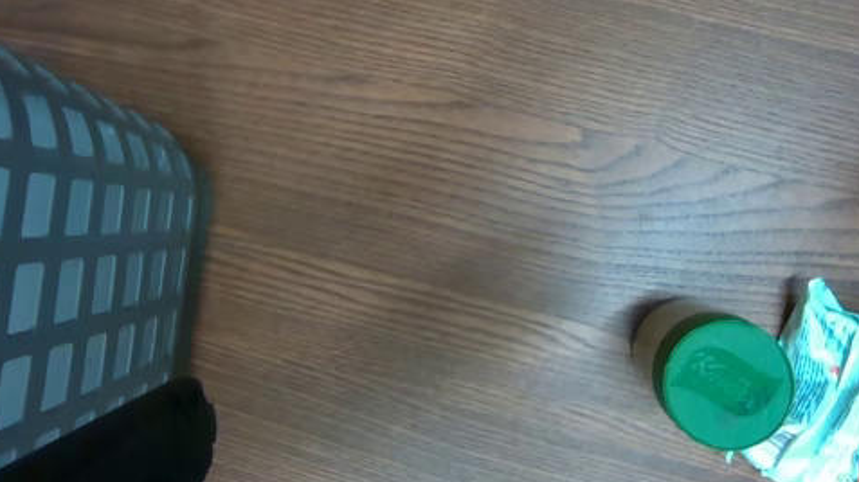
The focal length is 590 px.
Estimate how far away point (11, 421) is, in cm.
21.9
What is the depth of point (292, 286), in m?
0.39
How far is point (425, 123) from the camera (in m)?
0.39
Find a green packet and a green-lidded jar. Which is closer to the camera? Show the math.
Green packet: pixel (850, 353), depth: about 33.6 cm
Green-lidded jar: pixel (710, 358), depth: about 29.3 cm
Comparison: 29.3 < 33.6
Answer: green-lidded jar
